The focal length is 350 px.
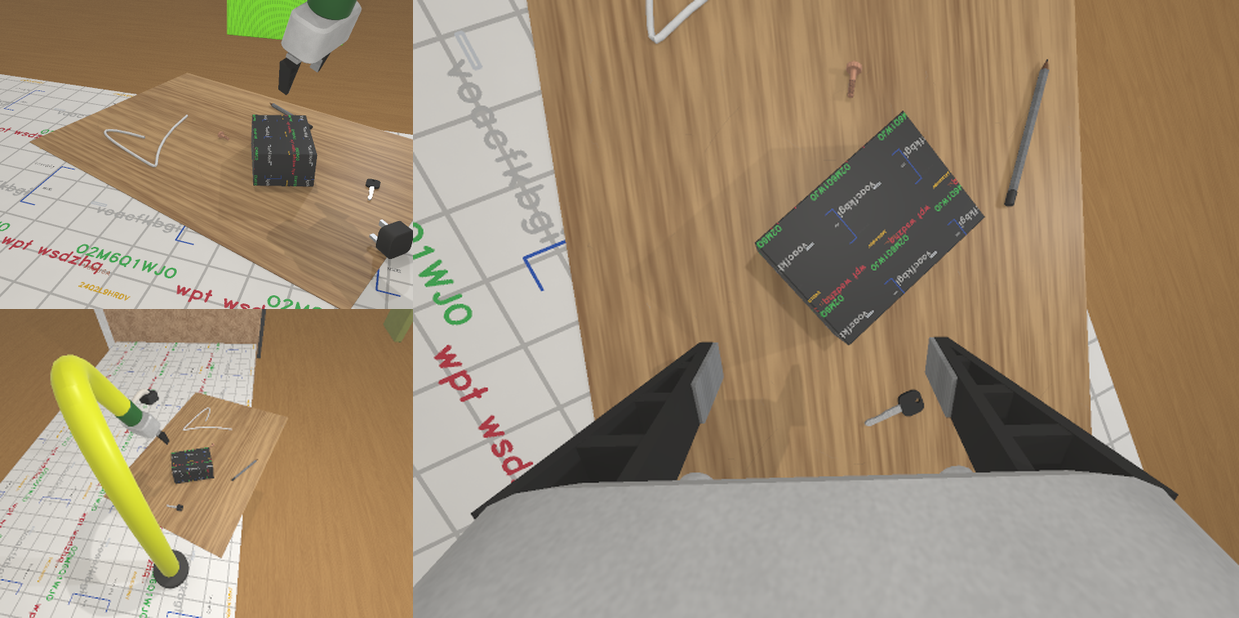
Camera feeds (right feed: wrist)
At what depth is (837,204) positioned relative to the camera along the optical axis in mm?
225

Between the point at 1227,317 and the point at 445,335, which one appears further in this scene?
the point at 1227,317

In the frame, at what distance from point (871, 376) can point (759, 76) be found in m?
0.250

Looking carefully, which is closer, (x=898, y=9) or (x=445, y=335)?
(x=445, y=335)

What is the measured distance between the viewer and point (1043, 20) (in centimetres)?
30.0

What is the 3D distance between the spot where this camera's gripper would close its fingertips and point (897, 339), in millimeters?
200

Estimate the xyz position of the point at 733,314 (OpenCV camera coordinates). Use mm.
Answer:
(-72, 5, 275)

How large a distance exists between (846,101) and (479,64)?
252 millimetres

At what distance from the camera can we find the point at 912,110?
28.7cm

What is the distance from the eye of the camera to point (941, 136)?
0.292m

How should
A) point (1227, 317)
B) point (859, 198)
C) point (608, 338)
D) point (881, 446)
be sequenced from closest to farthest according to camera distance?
point (859, 198), point (608, 338), point (881, 446), point (1227, 317)

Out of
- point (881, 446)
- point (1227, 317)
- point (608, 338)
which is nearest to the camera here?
point (608, 338)

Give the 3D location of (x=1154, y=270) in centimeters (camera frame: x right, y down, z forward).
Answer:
(98.2, -11.4, 105.6)

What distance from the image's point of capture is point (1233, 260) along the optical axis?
1101 mm

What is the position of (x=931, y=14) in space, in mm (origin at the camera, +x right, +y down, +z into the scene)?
(85, -237, 284)

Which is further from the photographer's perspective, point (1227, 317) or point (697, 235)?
point (1227, 317)

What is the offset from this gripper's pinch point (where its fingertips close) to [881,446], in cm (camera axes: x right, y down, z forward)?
(4.9, 10.3, 19.4)

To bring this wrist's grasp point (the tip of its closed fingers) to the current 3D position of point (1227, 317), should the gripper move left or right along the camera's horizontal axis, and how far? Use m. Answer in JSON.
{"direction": "right", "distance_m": 1.266}

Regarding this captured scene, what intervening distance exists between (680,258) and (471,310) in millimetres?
145

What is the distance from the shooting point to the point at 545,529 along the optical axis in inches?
1.39

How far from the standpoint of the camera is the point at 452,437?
0.820 feet

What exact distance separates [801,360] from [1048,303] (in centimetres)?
22.7

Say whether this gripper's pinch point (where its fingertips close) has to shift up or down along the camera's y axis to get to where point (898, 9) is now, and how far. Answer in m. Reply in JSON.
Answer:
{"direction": "up", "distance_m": 0.252}

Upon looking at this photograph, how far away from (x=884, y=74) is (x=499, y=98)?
0.276 metres

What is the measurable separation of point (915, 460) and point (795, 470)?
0.105m

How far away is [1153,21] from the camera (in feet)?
3.279

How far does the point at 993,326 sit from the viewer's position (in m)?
0.312
